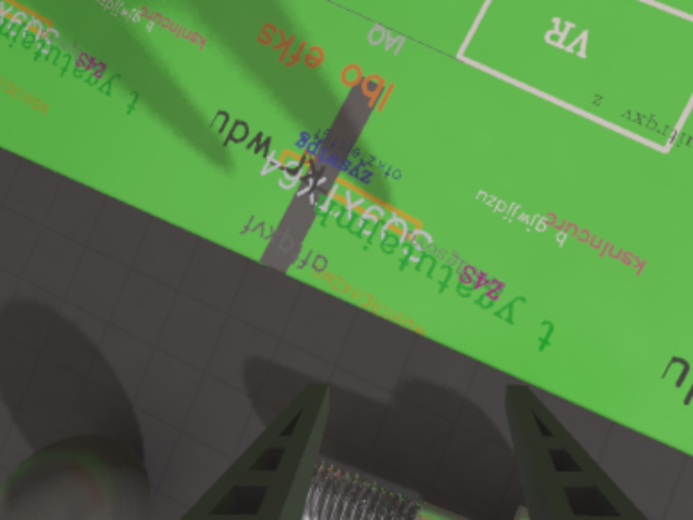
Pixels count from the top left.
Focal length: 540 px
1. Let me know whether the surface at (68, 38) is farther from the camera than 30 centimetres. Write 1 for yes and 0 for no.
0
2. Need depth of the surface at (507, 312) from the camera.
About 15.6 centimetres.
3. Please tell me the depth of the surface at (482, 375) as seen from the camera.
About 15.8 centimetres.
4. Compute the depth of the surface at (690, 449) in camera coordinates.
About 13.9 centimetres.
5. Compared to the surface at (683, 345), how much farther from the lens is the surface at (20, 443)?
About 7.4 centimetres.
